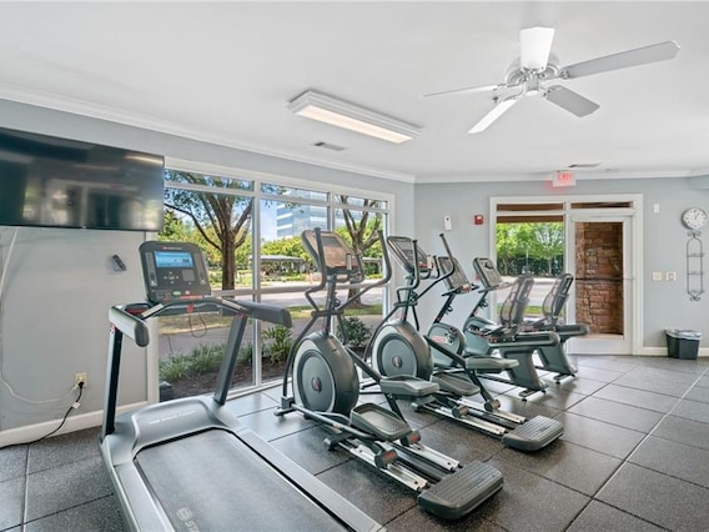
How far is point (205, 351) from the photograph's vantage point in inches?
169

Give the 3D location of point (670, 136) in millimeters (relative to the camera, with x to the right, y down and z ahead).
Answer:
(3276, -1337, 4086)

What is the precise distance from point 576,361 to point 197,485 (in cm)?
511

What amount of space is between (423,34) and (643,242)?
5295mm

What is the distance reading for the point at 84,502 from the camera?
2.37 meters

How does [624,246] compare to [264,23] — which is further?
[624,246]

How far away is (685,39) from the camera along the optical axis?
2.28 meters

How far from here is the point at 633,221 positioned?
5801mm

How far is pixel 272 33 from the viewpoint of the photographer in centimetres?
225

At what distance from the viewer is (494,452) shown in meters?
2.90

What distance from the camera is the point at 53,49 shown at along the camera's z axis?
245 centimetres

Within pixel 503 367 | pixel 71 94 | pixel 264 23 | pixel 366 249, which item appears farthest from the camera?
pixel 366 249

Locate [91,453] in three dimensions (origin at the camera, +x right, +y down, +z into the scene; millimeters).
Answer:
(-1895, 1356, 2932)

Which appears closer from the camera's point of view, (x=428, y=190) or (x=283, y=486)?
(x=283, y=486)

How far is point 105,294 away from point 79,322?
294 mm

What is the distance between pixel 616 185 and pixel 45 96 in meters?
6.80

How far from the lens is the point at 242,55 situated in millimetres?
2496

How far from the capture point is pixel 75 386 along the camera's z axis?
3.33 metres

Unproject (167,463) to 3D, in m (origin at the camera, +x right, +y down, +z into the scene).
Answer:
(-1.10, 1.17, 2.39)

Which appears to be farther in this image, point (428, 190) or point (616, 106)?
point (428, 190)

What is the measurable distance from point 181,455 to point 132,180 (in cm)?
225

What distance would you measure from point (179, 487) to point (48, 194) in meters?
2.35

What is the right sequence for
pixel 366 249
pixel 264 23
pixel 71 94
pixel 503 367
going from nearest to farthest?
pixel 264 23, pixel 71 94, pixel 503 367, pixel 366 249
